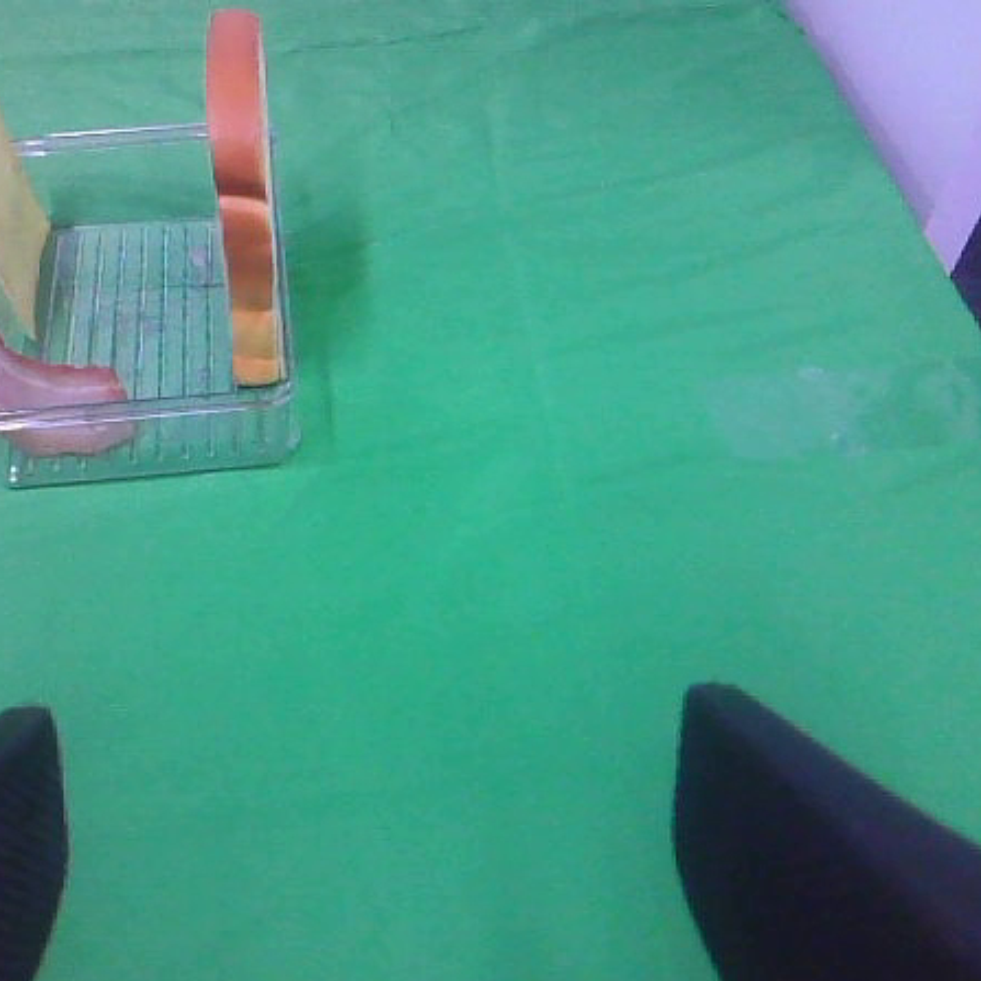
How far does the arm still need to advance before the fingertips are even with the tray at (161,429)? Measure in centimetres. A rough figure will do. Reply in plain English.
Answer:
Measured along the approach axis, the fingertips are short of the tray at (161,429) by 33 centimetres.
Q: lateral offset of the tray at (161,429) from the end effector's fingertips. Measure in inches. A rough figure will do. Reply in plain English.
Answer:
The off-center distance of the tray at (161,429) from the gripper centerline is 3 inches to the left.
